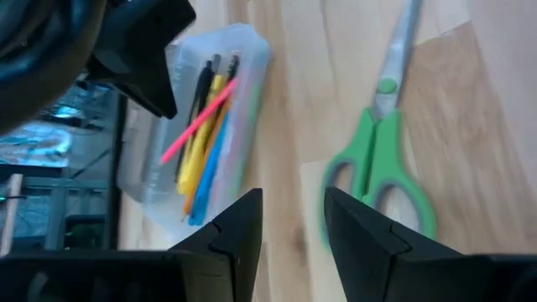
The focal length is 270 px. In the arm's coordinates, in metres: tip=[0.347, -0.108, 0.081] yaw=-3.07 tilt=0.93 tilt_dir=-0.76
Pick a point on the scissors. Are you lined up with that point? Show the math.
Scissors: pixel (372, 155)
Going straight down, the gripper lands at: (382, 212)
Error right in the image: about 0.001 m
Error up in the image: about 0.036 m
Image right, in the arm's axes = (cos(yaw), sin(yaw)) = (cos(-3.07), sin(-3.07)) = (-0.997, -0.072)
Image up, in the arm's axes = (-sin(yaw), cos(yaw)) = (0.072, -0.997)
Move = error right * image right + error up * image up = 0.001 * (-0.997, -0.072) + 0.036 * (0.072, -0.997) = (0.002, -0.036) m
Target = tip + move = (0.347, -0.108) + (0.002, -0.036) = (0.349, -0.144) m
Length of the move = sqrt(0.002^2 + (-0.036)^2) = 0.036 m
Lined up (within 0.02 m)? 0.036 >= 0.02, so no
